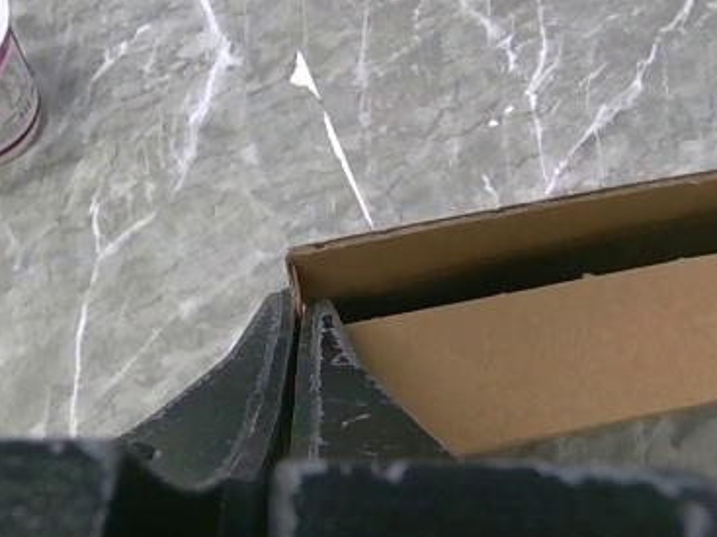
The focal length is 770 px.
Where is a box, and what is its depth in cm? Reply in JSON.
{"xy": [520, 325], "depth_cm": 15.8}
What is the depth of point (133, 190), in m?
0.333
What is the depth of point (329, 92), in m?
0.353
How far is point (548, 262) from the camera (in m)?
0.177
